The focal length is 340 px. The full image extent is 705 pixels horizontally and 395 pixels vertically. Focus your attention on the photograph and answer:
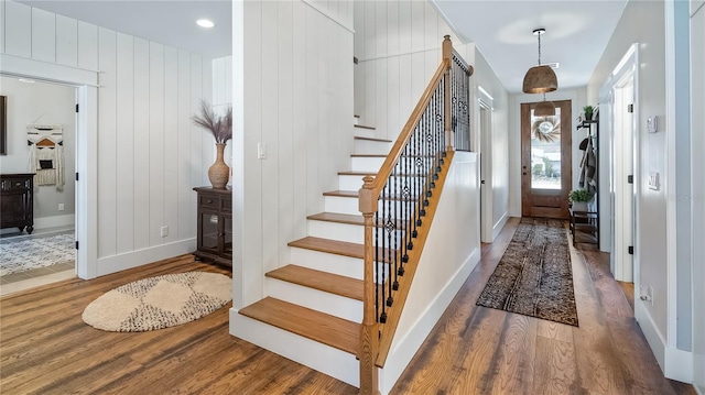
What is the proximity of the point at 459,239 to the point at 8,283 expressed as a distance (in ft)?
14.8

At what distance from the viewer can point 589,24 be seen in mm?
3576

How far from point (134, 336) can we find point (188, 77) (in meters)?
3.36

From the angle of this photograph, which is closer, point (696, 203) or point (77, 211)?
point (696, 203)

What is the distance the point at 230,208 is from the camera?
3.73 meters

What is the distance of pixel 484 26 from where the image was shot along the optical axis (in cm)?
365

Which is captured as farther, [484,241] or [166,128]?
[484,241]

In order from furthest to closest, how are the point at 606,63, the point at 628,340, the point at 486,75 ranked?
the point at 486,75 > the point at 606,63 > the point at 628,340

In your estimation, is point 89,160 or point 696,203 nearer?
point 696,203

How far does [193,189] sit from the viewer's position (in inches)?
167

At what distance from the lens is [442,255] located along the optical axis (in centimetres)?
279

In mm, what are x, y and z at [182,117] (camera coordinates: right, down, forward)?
(-2206, -1042, 4465)

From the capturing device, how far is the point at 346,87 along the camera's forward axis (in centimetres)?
344

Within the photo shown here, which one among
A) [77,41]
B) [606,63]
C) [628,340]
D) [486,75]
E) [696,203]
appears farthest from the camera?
[486,75]

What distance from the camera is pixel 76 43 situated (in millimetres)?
3492

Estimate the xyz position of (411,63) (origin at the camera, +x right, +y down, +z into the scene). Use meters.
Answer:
(0.73, -1.67, 4.28)

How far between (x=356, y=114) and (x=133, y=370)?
3.63 m

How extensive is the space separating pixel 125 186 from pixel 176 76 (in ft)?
5.01

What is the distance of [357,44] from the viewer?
4695 millimetres

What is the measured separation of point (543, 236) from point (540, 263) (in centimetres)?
175

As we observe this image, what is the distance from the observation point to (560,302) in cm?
296

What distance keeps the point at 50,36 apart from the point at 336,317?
381 cm

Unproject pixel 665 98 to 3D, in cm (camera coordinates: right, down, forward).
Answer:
(174, -55, 191)
